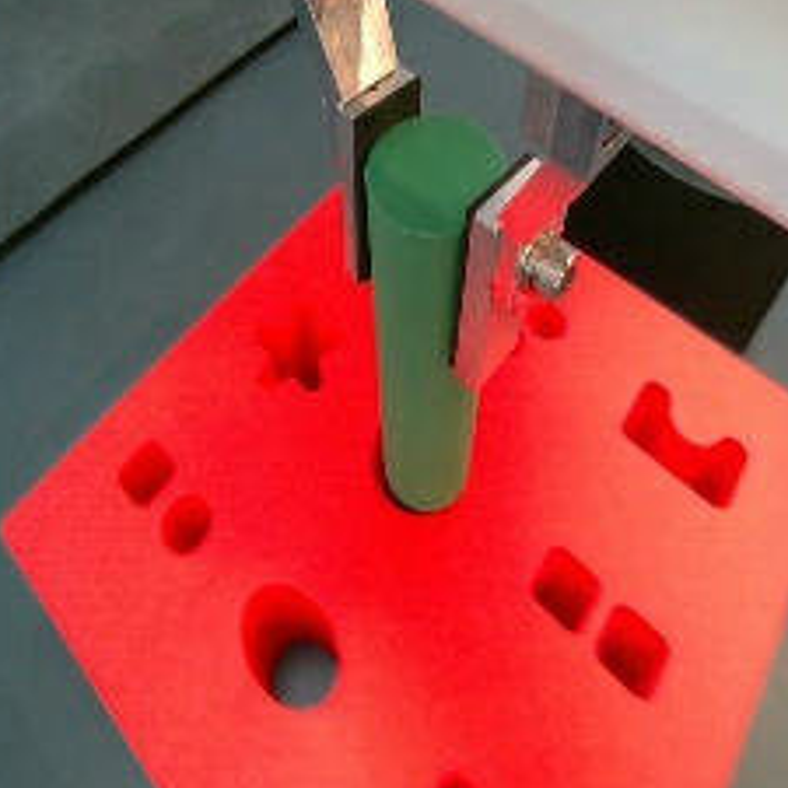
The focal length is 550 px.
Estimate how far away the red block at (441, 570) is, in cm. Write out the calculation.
True size ≈ 24.9 cm
Opposite edges: (78, 449), (765, 678)
Size in the image = √((765 − 78)² + (678 − 449)²) = 724 px
Depth = focal length × true size ÷ size in the image = 550 × 24.9 ÷ 724 = 18.9 cm
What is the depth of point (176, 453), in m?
0.211
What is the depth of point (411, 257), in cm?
12.1
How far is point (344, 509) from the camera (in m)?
0.199
